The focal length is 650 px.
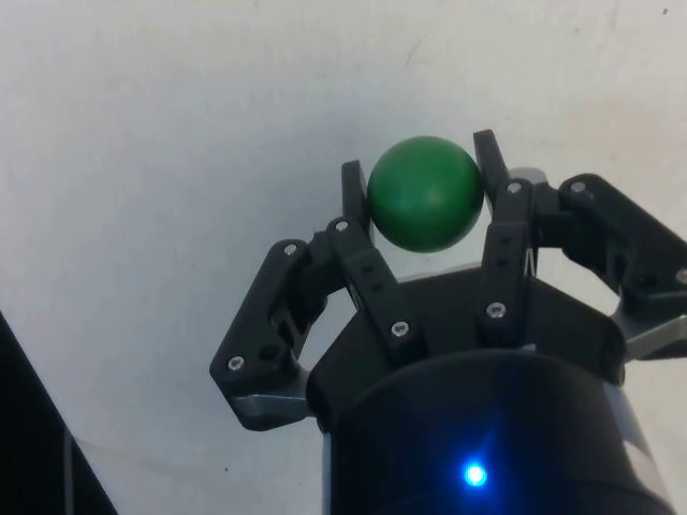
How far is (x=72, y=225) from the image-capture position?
0.424m

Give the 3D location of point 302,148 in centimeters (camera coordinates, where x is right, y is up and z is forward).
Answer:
(-2.5, 7.0, 37.9)

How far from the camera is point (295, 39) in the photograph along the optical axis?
34.2 centimetres

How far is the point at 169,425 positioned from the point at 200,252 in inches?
7.22

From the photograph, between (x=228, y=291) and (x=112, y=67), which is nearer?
(x=112, y=67)

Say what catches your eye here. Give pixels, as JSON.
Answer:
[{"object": "ball", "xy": [424, 193]}]

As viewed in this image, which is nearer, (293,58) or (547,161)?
(293,58)

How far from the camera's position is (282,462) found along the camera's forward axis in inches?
22.00

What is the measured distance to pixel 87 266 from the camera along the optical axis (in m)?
0.444

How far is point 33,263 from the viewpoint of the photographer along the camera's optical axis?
0.446 meters

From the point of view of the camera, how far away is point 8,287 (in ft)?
1.509

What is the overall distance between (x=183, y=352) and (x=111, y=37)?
231 mm

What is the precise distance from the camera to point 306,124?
0.370 m

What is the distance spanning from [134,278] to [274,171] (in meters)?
0.133

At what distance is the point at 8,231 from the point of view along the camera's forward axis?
43.1 cm

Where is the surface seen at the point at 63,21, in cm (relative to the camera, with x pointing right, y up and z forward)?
(-14.8, 13.0, 34.6)

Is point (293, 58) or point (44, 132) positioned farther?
point (44, 132)

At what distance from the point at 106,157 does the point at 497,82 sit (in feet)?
0.753
